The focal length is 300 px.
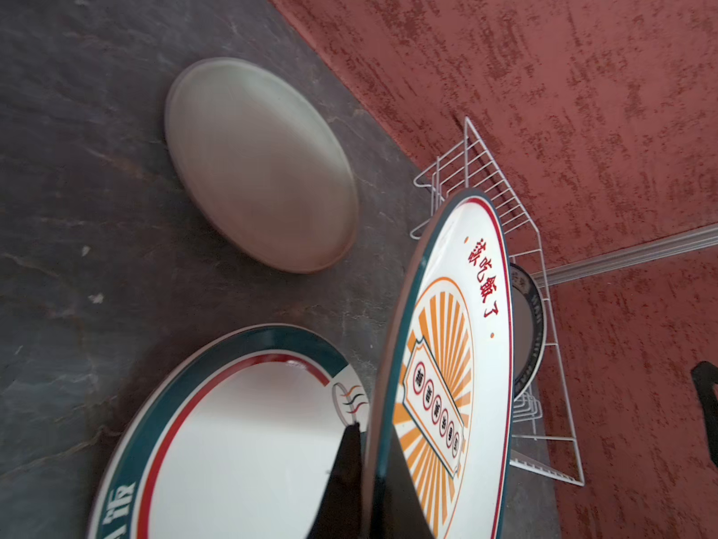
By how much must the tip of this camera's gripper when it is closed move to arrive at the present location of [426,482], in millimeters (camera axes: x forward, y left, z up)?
(44, -28, -42)

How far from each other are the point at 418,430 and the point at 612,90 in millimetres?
568

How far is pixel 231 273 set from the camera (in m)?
0.257

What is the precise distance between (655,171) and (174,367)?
80.2 cm

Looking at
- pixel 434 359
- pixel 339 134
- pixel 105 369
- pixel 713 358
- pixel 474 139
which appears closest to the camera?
pixel 434 359

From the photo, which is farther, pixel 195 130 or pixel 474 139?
pixel 474 139

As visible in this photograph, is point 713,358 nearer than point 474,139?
No

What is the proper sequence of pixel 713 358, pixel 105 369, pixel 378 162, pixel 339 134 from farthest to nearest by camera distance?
pixel 713 358 > pixel 378 162 > pixel 339 134 > pixel 105 369

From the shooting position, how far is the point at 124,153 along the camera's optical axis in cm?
22.3

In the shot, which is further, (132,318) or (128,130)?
(128,130)

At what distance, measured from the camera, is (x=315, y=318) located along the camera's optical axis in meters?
0.308

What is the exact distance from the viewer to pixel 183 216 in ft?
0.790

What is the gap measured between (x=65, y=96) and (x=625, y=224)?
949mm

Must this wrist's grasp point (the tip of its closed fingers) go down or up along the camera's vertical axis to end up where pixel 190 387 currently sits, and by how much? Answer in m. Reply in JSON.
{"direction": "down", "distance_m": 0.019}

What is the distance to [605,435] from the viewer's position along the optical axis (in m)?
0.680

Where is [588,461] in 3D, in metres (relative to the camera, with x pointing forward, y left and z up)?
(0.684, -0.532, -0.414)

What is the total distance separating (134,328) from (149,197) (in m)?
0.089

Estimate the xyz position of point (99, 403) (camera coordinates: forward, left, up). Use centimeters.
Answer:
(18.0, 15.0, -7.2)

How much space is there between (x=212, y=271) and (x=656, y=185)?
79.7 centimetres

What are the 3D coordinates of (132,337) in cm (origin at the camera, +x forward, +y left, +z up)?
(19.9, 14.5, -4.1)

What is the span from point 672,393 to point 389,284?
703 millimetres

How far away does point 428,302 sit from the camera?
0.454 feet

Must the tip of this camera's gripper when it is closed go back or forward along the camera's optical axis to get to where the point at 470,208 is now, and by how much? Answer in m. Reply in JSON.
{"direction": "forward", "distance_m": 0.059}

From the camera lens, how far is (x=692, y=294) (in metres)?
0.661

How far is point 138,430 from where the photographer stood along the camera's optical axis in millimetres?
165

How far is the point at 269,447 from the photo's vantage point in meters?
0.234

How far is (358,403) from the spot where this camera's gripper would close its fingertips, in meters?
0.199
